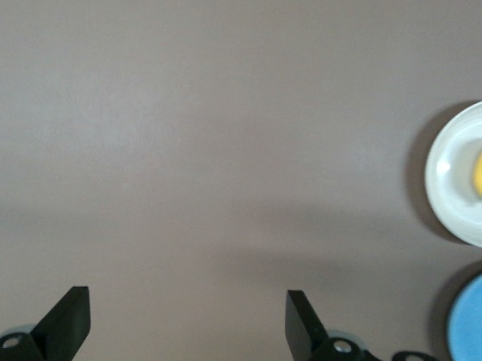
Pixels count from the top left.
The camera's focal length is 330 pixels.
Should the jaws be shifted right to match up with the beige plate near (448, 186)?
yes
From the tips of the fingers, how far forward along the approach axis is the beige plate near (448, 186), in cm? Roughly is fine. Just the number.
28
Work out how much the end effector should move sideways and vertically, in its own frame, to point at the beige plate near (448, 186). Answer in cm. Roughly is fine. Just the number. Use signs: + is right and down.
[33, -3]
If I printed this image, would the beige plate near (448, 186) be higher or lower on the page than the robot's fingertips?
higher
